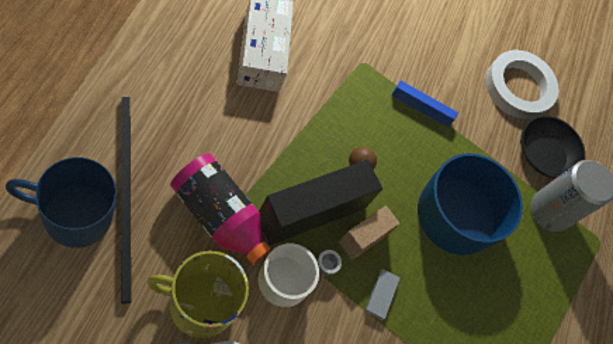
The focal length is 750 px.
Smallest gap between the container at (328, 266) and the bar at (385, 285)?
5.5 cm
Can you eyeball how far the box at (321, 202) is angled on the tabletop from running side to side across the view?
26 degrees
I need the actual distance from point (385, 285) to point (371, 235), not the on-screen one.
7.3 cm
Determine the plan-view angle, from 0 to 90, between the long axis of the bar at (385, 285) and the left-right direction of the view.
67 degrees
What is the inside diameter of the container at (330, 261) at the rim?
2.2 cm
